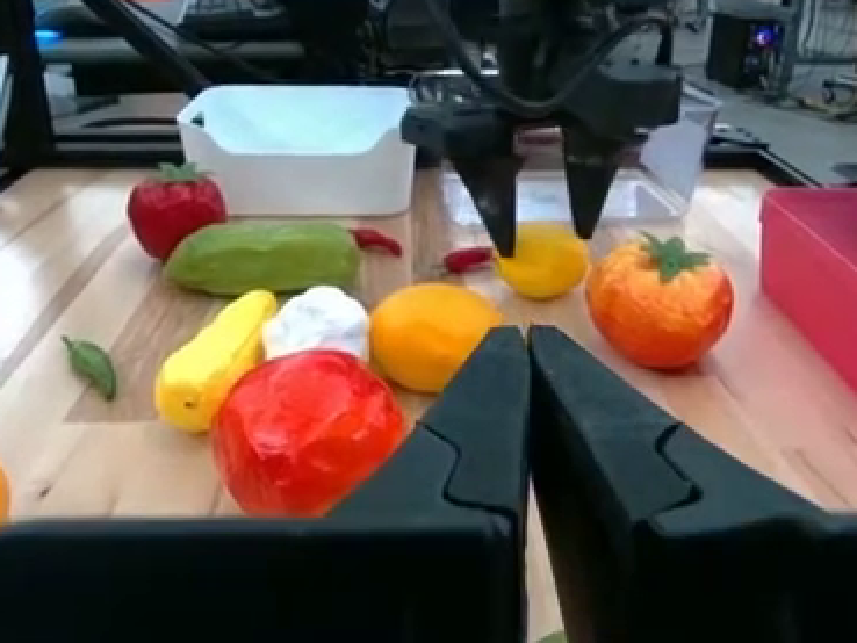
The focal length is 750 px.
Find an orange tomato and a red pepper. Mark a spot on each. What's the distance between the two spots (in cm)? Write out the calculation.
Orange tomato: pixel (658, 289), depth ≈ 40.3 cm
Red pepper: pixel (389, 249), depth ≈ 56.5 cm
Gap across the image ≈ 15.9 cm
Depth gap = 56.5 - 40.3 = 16.2 cm
Straight-line distance = √(gap across the image² + depth gap²) = √(15.9² + 16.2²) = 22.7 cm
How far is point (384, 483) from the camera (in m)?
0.063
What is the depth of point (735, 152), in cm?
77.9
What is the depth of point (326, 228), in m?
0.500
